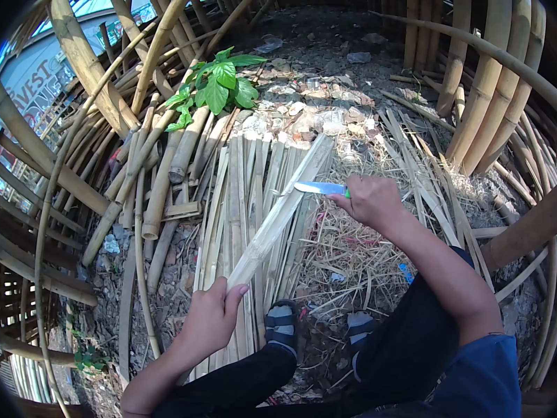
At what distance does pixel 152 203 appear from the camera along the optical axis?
725 millimetres

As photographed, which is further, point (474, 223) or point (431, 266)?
point (474, 223)

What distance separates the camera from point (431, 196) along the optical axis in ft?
2.023

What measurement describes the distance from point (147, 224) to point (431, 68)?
6.331 ft

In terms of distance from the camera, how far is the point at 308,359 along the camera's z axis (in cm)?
55.4

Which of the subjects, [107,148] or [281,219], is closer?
[281,219]

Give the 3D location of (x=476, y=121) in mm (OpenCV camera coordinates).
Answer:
(698, -320, 464)

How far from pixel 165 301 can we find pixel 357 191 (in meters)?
0.816

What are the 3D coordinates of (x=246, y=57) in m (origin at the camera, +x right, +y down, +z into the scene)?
(-0.176, -0.784, 0.904)

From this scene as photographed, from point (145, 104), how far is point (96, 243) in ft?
3.619

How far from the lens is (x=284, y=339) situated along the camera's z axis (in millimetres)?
521

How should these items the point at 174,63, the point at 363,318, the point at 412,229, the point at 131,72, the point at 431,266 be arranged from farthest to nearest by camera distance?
the point at 174,63, the point at 131,72, the point at 363,318, the point at 412,229, the point at 431,266

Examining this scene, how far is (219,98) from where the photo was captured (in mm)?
923

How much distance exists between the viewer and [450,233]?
1.660 feet

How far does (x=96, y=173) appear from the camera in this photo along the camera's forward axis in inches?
42.56

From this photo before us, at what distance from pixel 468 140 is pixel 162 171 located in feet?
4.085

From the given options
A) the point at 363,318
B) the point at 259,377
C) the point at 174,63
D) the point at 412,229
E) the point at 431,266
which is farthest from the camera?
the point at 174,63

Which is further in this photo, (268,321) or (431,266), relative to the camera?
(268,321)

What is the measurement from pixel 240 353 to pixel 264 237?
0.448 meters

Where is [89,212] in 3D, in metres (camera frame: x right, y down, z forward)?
(-1.266, 0.013, 1.013)

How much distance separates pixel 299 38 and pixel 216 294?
2.209 metres

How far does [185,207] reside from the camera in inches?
30.85

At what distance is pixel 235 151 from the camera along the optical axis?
84.7cm
